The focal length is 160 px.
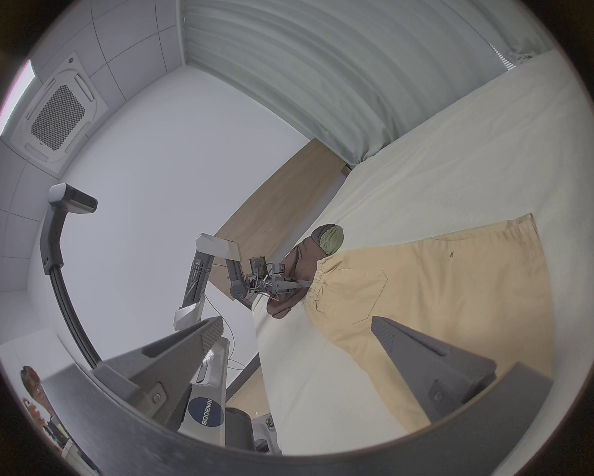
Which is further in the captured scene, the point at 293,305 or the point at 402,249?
the point at 293,305

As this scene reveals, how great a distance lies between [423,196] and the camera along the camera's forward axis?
345 millimetres

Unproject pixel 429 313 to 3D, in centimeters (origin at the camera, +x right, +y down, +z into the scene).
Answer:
(18.5, 10.3, 17.0)

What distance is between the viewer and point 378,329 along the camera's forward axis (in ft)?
0.276

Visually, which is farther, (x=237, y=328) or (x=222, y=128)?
(x=222, y=128)

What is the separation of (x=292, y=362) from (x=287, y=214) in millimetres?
990

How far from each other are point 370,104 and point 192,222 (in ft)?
4.951

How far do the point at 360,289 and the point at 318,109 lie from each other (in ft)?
4.634

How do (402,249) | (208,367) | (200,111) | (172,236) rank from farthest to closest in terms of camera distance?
(200,111) > (172,236) > (208,367) > (402,249)

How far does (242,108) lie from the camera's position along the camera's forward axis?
1.247m

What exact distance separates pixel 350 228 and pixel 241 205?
0.831 m

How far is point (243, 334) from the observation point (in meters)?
1.037

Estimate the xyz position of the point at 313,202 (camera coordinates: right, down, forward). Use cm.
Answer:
(13.3, -28.6, 125.7)

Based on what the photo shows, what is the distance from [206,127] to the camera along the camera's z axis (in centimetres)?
113.7

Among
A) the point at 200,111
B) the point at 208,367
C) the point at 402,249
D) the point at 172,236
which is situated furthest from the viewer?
the point at 200,111

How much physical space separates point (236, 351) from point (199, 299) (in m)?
0.856

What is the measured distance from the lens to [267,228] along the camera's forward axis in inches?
44.95

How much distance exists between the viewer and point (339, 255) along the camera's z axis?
40.6 centimetres

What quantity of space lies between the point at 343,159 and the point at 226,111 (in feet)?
3.963

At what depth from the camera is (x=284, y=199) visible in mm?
1205

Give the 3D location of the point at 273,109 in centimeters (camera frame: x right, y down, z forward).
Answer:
(-22.3, -124.2, 128.6)

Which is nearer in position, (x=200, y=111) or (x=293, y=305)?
(x=293, y=305)

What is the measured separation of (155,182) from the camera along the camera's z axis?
38.55 inches
